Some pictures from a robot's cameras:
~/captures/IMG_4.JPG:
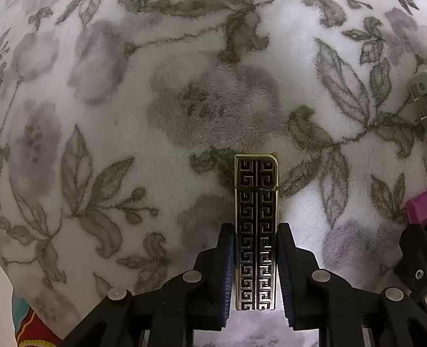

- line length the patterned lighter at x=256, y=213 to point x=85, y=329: 87 mm
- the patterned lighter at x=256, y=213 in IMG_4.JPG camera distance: 111 mm
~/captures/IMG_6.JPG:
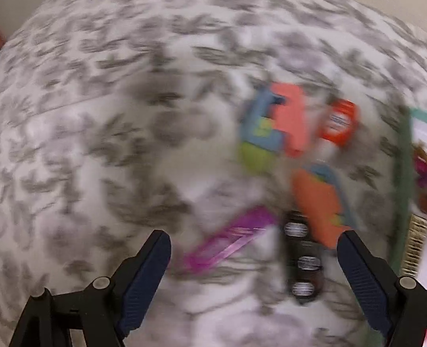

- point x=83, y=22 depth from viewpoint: 340 mm
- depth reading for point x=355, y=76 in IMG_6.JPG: 229 mm
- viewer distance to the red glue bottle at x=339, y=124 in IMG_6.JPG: 196 mm
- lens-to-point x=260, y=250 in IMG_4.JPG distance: 111 mm
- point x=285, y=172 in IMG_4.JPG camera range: 124 mm
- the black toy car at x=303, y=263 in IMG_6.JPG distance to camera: 153 mm
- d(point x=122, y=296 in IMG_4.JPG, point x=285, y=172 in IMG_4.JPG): 97 mm
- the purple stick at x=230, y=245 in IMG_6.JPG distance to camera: 185 mm
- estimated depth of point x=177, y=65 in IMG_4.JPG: 129 mm
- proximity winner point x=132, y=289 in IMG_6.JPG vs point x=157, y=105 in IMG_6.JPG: point x=132, y=289 in IMG_6.JPG
